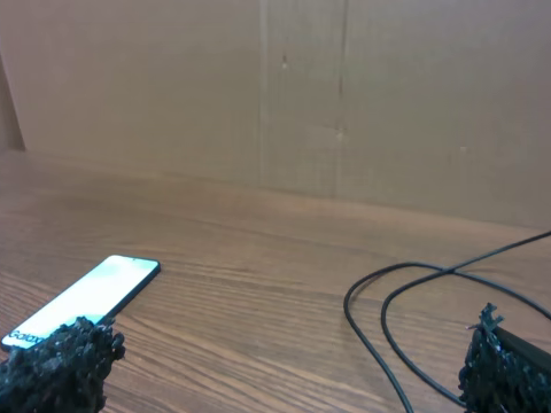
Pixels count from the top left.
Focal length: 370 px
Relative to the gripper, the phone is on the left.
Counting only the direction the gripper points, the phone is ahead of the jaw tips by 9.7 in.
